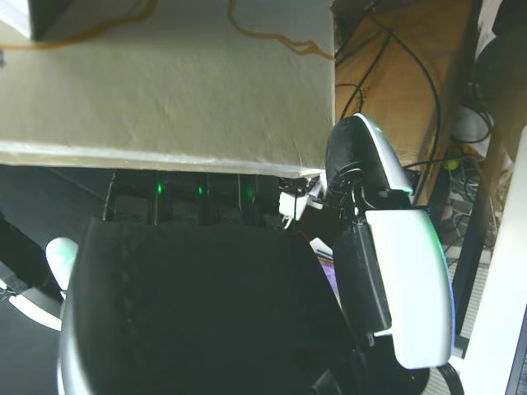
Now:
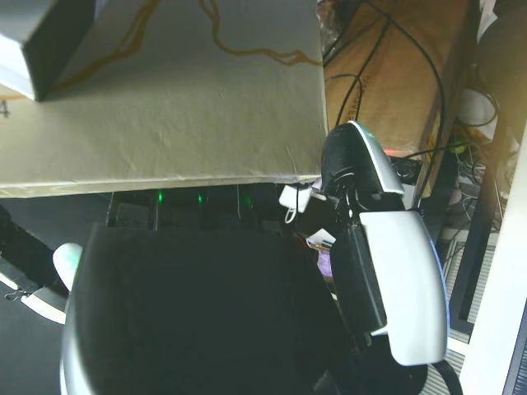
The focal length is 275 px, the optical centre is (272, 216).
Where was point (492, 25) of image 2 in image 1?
[491, 43]
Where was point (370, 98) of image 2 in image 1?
[369, 108]
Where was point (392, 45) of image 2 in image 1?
[392, 59]
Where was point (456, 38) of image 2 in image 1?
[455, 55]
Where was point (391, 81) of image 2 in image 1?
[391, 93]
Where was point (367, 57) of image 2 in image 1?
[368, 69]
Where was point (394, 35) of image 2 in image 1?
[394, 50]
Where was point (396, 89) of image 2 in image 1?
[396, 101]
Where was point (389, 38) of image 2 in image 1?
[389, 52]
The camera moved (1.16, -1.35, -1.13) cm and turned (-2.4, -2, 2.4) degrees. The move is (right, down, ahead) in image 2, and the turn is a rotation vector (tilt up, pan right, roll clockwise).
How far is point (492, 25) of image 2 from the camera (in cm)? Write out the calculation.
Match in image 1: (491, 43)
Lens distortion: too large to triangulate
Depth ≈ 49.4 cm
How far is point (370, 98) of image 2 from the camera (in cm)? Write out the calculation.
Match in image 1: (369, 108)
Lens distortion: small
Corrected for the turn = (369, 108) rotated by (2.4, 2, -2.4) degrees = (377, 89)
Parallax in y = 89 − 98 = -9 px, too small to triangulate
Depth ≈ 60.8 cm
